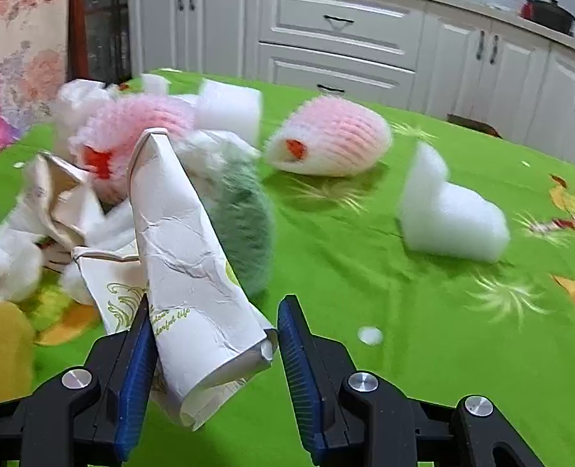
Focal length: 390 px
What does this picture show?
A two-fingered black gripper is over a bright green, flower-patterned tablecloth scattered with crumpled paper, rolls and foam-netted items, with white cabinets behind.

distance camera the crumpled white paper wrapper located at column 189, row 273
No need to be exact. Don't use digits.
Eleven centimetres.

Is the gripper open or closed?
The gripper is open, with a gap between its two fingers.

Which is closer to the camera if you compare the point located at column 450, row 217 and the surface at column 327, row 209?
The point located at column 450, row 217.

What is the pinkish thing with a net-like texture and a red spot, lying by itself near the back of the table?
It looks like a rounded item, perhaps a fruit, wrapped in pink foam netting.

